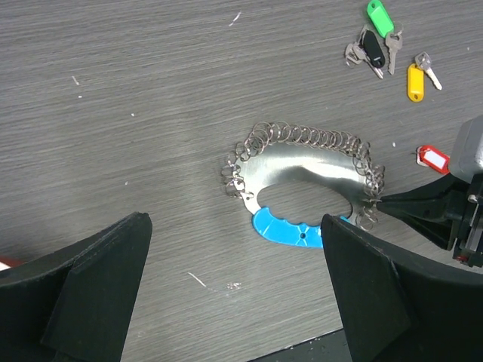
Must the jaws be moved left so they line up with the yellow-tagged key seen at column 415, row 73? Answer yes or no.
No.
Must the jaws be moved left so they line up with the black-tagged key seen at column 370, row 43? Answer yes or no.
No.
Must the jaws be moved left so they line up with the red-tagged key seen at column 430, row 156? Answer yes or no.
No.
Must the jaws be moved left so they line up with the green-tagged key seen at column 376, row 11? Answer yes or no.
No.
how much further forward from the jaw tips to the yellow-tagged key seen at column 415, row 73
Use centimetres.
It's 25.4 centimetres.
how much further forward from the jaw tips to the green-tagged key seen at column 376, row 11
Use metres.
Looks like 0.301 metres.
